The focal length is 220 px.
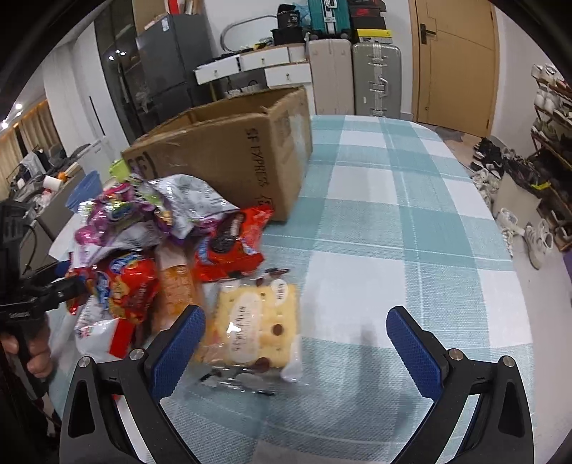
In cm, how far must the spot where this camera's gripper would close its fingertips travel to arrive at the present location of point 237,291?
6.7

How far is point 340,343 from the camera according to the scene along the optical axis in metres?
0.149

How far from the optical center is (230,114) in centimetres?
31.6

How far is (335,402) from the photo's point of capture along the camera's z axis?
121 mm

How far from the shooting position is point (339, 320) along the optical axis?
0.531 ft

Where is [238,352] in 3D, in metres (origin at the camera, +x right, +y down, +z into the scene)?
(-0.041, 0.074, 0.138)

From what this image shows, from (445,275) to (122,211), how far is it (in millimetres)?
274

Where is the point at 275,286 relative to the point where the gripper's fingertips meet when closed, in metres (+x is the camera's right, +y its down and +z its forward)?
(-0.018, -0.006, 0.041)

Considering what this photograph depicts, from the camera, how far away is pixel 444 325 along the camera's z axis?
142 mm

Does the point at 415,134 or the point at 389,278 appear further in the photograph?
the point at 415,134

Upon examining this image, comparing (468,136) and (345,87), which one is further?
(468,136)

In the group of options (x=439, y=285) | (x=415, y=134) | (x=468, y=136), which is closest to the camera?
(x=439, y=285)

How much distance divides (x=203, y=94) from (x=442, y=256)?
300.6 cm

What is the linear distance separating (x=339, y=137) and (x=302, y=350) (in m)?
0.401

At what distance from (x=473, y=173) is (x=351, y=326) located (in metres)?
1.763

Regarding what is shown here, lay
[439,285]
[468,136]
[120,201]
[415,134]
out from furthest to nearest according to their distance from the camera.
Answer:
[468,136] > [415,134] > [439,285] > [120,201]

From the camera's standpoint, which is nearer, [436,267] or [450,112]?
[436,267]

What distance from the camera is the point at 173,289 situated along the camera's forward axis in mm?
148

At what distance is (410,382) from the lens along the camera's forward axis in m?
0.120

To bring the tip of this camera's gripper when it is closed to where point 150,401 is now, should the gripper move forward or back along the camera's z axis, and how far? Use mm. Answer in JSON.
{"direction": "back", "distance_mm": 89}

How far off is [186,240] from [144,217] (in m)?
0.055

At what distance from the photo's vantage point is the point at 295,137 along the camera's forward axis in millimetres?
233

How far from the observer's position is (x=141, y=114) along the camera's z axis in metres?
2.197

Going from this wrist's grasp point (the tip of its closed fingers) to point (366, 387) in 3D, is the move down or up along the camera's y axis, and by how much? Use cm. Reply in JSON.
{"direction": "down", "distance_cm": 6.1}

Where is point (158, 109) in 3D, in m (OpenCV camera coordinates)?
(-1.855, -1.862, 2.078)

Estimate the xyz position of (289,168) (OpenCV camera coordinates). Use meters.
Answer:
(-0.008, -0.083, 0.220)

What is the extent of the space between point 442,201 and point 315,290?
0.689 feet
